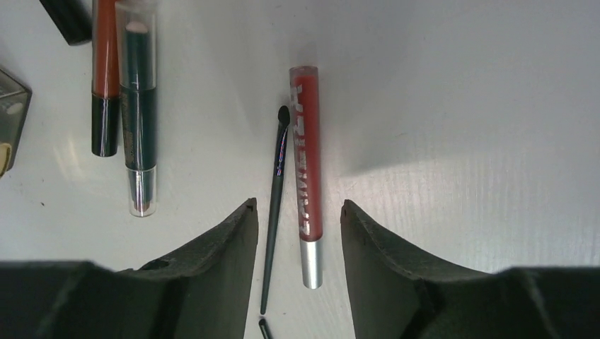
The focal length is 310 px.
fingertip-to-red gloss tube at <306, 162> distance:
2.1 cm
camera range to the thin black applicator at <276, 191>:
17.2 cm
